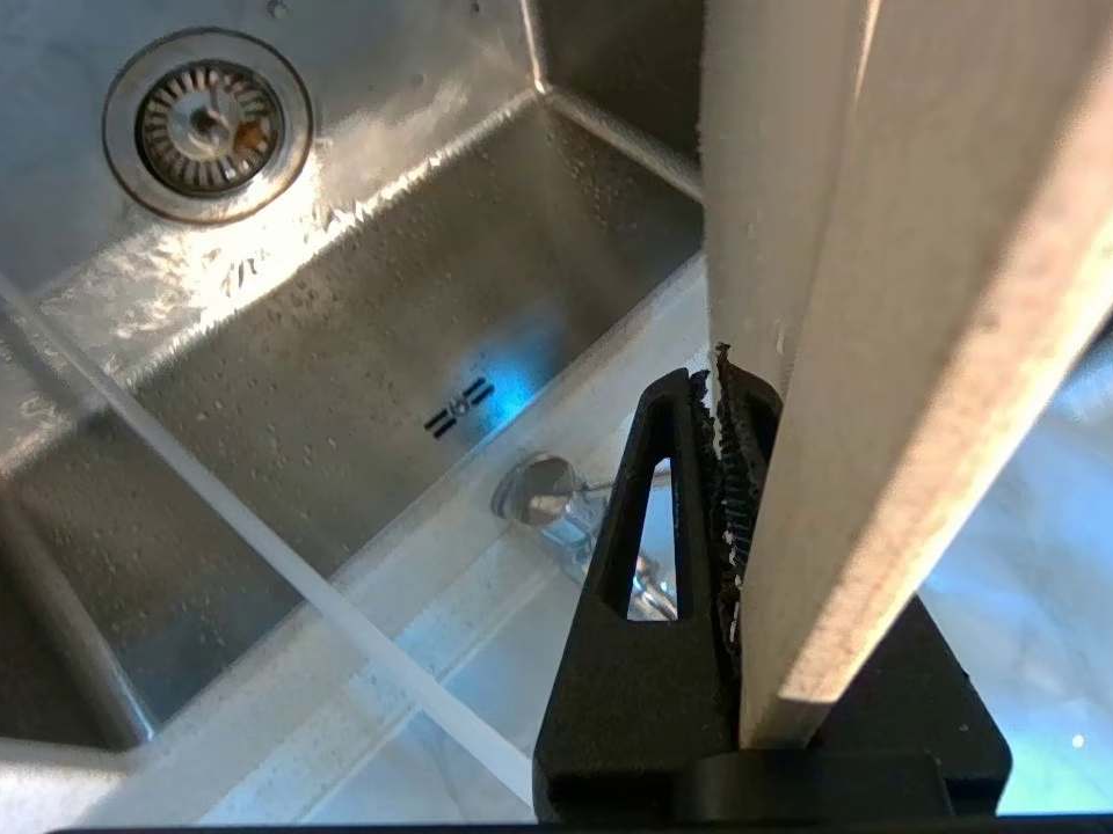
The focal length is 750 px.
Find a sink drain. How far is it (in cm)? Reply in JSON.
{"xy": [205, 105], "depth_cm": 42.5}
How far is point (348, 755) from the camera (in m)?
0.475
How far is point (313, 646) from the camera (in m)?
0.430
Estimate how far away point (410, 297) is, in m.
0.521
